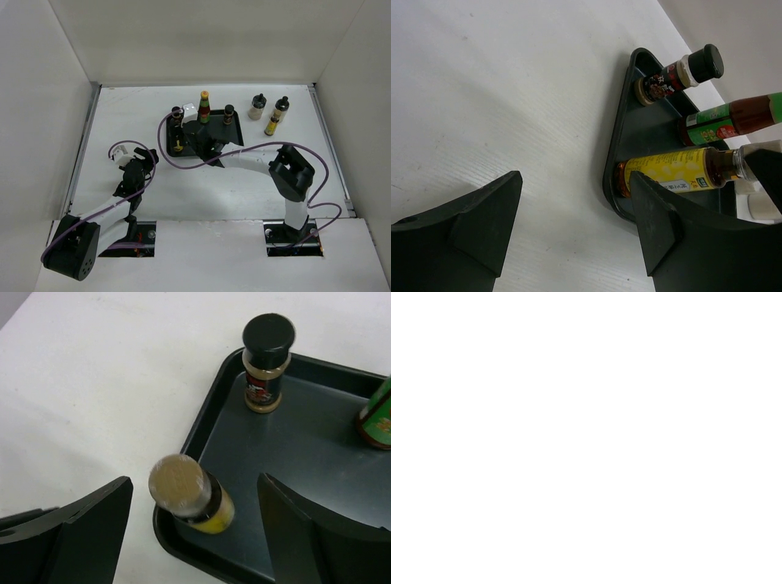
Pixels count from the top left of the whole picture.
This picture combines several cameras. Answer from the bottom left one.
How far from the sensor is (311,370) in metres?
0.293

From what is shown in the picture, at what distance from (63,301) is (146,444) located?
0.289m

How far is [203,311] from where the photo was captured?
14.59 inches

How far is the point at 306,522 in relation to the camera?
8.0 cm

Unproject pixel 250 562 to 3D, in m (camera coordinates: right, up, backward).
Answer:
(0.052, -0.117, -0.249)

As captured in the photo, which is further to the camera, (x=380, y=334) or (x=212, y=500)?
(x=380, y=334)

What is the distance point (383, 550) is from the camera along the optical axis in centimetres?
4.4

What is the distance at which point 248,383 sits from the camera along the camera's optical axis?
0.865 feet

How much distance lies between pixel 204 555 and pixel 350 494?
152 millimetres

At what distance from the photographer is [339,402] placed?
0.289m

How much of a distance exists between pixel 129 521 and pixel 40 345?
11.65 inches

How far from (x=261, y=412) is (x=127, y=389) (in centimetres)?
16.7

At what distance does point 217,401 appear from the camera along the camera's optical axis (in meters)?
0.303

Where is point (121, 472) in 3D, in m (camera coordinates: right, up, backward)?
(-0.083, -0.039, -0.305)

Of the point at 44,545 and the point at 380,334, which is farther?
the point at 380,334

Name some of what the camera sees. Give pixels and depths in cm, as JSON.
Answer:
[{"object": "yellow-labelled bottle", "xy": [188, 492], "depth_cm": 12.9}, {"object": "tray", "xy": [291, 458], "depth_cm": 27.7}]

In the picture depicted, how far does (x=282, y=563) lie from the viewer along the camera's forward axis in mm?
103

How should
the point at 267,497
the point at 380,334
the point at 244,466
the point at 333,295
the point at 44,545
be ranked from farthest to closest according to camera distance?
the point at 333,295
the point at 380,334
the point at 244,466
the point at 267,497
the point at 44,545
